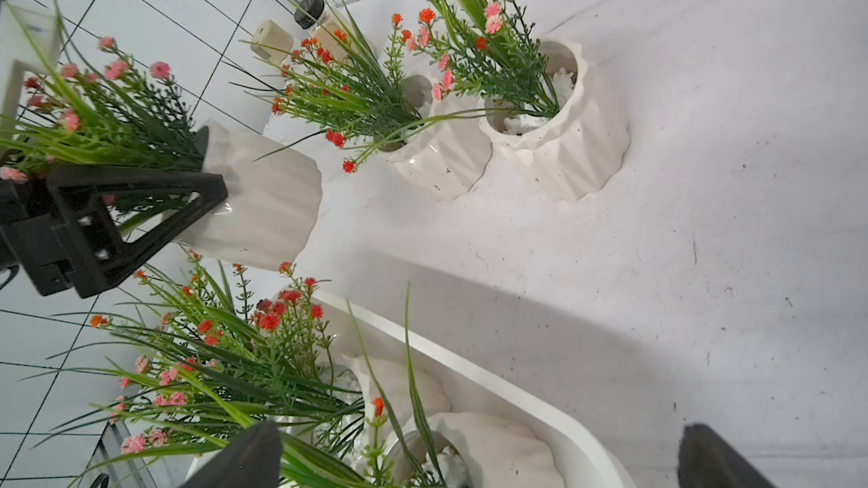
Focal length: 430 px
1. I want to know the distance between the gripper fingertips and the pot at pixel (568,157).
217 mm
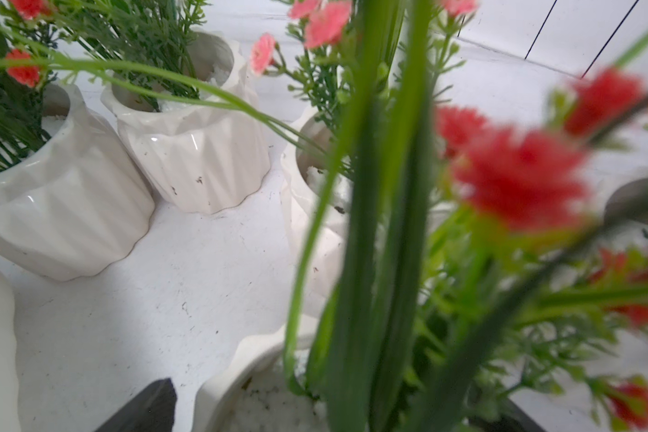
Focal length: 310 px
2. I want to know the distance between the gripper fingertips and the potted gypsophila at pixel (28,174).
165 mm
